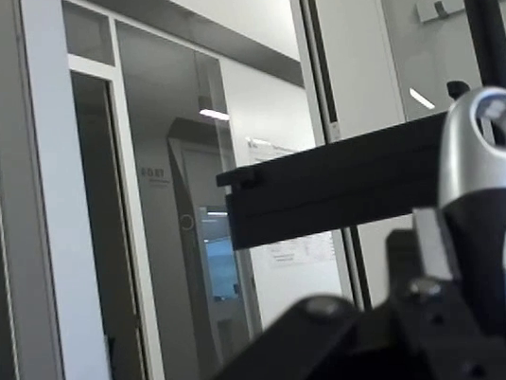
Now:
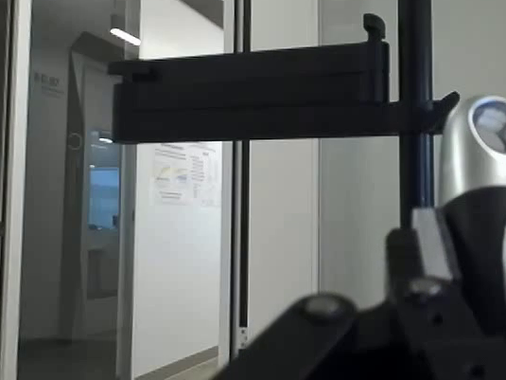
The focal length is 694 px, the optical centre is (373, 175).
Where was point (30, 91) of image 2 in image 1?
[140, 184]
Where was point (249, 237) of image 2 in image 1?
[367, 292]
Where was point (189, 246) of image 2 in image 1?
hidden
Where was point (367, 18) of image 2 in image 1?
[451, 85]
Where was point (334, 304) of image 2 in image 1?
on the gripper
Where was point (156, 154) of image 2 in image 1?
hidden
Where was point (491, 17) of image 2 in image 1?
out of view
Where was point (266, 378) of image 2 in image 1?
on the gripper
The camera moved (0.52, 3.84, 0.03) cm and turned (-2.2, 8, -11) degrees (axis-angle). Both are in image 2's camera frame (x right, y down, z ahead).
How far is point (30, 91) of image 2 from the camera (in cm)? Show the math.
In image 1: (140, 184)
Lens distortion: small
With the camera's turn undone = (140, 184) rotated by (2.2, -8, 11) degrees = (32, 100)
Parallax in y = 100 - 91 = 9 px, too small to triangulate
Depth: about 293.7 cm
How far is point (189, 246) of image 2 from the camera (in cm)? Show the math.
In image 1: hidden, so can't triangulate
Depth: about 433.2 cm
